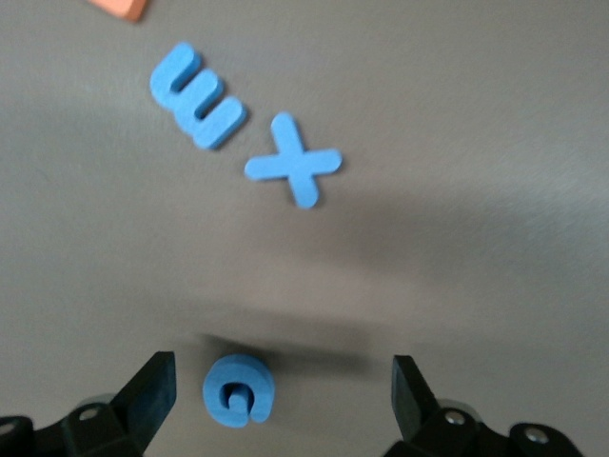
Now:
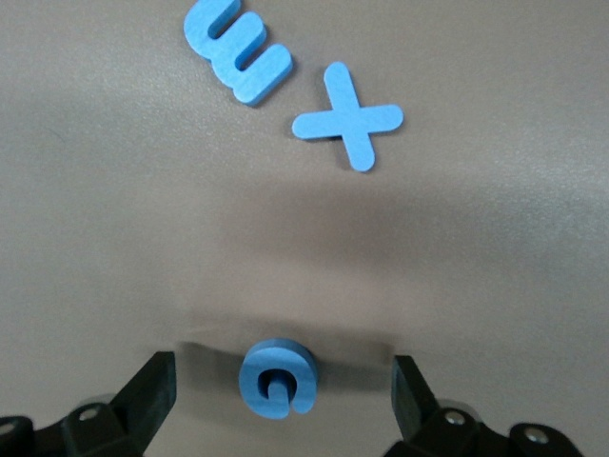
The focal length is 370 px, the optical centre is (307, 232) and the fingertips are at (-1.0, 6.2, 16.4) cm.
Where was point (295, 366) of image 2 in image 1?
[252, 380]
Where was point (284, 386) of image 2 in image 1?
[243, 397]
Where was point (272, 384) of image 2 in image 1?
[233, 395]
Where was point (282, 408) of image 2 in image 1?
[241, 418]
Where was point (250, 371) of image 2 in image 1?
[213, 384]
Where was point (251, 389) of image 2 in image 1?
[214, 400]
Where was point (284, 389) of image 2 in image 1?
[244, 401]
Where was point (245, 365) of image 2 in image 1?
[208, 377]
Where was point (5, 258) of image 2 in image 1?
out of view
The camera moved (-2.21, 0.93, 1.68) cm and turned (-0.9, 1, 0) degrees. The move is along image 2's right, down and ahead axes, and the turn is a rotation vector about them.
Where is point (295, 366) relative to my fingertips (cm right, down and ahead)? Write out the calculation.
Match in image 1: (252, 380)
Lens distortion: small
Without the rotation = (252, 380) rotated by (0.9, -1, 0) degrees = (246, 374)
Disparity in x = 246 - 295 = -49 px
Pixels from centre = 246 - 307 = -61 px
Depth = (focal length * move right - pixels from centre * move ahead) / disparity = (370 * (-2.21) - (-61) * 1.68) / (-49) = (-817.7 - (-102.48)) / (-49) = -715.22 / (-49) = 14.6 cm
Right of the camera = (x - centre x) * depth / focal length = (295 - 307) * 14.6 / 370 = -0.5 cm
Down from the camera = (y - centre y) * depth / focal length = (366 - 232) * 14.6 / 370 = 5.3 cm
Offset = (right, down, depth) - fingertips = (-0.5, 5.3, 14.6) - (-1.0, 6.2, 16.4) = (0.5, -0.9, -1.8) cm
Would the fingertips close on that exact spot? maybe
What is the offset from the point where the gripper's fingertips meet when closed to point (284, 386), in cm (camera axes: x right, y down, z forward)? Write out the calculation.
Match in image 1: (243, 397)
Lens distortion: small
Without the rotation = (243, 397) rotated by (0.9, -1, 0) degrees = (237, 391)
Disparity in x = 237 - 284 = -47 px
Pixels from centre = 237 - 307 = -70 px
Depth = (focal length * move right - pixels from centre * move ahead) / disparity = (370 * (-2.21) - (-70) * 1.68) / (-47) = (-817.7 - (-117.6)) / (-47) = -700.1 / (-47) = 14.9 cm
Right of the camera = (x - centre x) * depth / focal length = (284 - 307) * 14.9 / 370 = -0.9 cm
Down from the camera = (y - centre y) * depth / focal length = (386 - 232) * 14.9 / 370 = 6.2 cm
Offset = (right, down, depth) - fingertips = (-0.9, 6.2, 14.9) - (-1.0, 6.2, 16.4) = (0.1, 0.0, -1.5) cm
Would the fingertips close on that exact spot? yes
